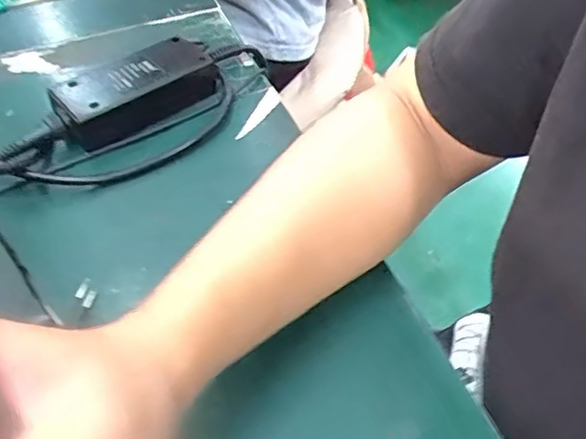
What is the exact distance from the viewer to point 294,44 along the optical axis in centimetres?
85.4

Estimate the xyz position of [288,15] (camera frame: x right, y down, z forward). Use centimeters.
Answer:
(-0.7, -29.4, 82.4)

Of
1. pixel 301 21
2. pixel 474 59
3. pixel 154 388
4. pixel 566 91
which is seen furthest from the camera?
pixel 301 21

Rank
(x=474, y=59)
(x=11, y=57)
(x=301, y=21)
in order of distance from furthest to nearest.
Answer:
(x=301, y=21) → (x=11, y=57) → (x=474, y=59)

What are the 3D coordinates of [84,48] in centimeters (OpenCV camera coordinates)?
(-19.2, -15.7, 52.6)

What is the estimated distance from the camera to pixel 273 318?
27.6 cm

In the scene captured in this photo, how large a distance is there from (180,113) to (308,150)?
0.151 meters

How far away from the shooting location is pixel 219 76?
0.466m

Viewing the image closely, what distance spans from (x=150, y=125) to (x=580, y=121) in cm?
29.3

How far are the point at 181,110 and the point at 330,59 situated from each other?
54.8 cm

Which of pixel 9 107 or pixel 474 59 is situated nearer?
pixel 474 59

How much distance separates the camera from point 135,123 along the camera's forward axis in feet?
1.385

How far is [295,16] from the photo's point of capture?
2.729ft

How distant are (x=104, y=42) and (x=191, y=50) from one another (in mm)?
124

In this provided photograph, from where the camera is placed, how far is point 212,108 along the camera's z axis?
447 mm

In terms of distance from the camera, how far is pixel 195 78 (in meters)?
0.443

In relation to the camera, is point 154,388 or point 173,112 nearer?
point 154,388

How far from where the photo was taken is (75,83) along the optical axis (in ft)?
1.370

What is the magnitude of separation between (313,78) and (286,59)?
0.079 meters

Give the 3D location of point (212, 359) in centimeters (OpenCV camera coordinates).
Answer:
(-3.4, 5.8, 23.7)

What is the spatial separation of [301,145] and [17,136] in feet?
0.842

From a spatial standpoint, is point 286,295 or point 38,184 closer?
point 286,295

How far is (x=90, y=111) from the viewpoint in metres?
0.402
